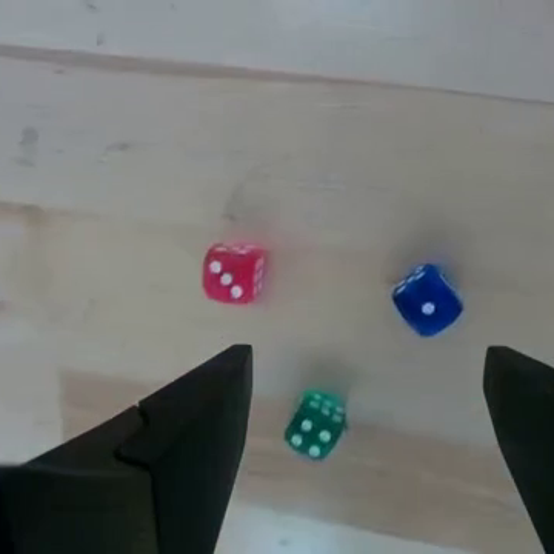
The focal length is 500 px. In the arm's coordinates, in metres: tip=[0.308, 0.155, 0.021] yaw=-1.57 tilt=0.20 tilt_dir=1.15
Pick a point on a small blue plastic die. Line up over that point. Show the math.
Small blue plastic die: pixel (425, 294)
Spot straight below the gripper: (381, 312)
Offset right in the image ≈ 0.011 m
Offset up in the image ≈ 0.009 m
Image right, in the arm's axes = (cos(yaw), sin(yaw)) = (cos(-1.57), sin(-1.57)) = (0.001, -1.000)
Image up, in the arm's axes = (-sin(yaw), cos(yaw)) = (1.000, 0.001)
Move = offset right · image right + offset up · image up = 0.011 · (0.001, -1.000) + 0.009 · (1.000, 0.001) = (0.009, -0.011) m
New position = tip + move = (0.308, 0.155) + (0.009, -0.011) = (0.317, 0.144) m
Distance to move = √(0.009² + (-0.011)²) = 0.014 m
Lined up before moving (within 0.02 m)? 0.014 < 0.02, so yes
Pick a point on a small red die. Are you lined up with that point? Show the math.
Small red die: pixel (234, 266)
Spot straight below the gripper: (381, 312)
Offset right in the image ≈ -0.037 m
Offset up in the image ≈ 0.015 m
Image right, in the arm's axes = (cos(yaw), sin(yaw)) = (cos(-1.57), sin(-1.57)) = (0.001, -1.000)
Image up, in the arm's axes = (-sin(yaw), cos(yaw)) = (1.000, 0.001)
Move = offset right · image right + offset up · image up = -0.037 · (0.001, -1.000) + 0.015 · (1.000, 0.001) = (0.015, 0.037) m
New position = tip + move = (0.308, 0.155) + (0.015, 0.037) = (0.323, 0.192) m
Distance to move = √(0.015² + 0.037²) = 0.040 m
Lined up (within 0.02 m)? 0.040 ≥ 0.02, so no
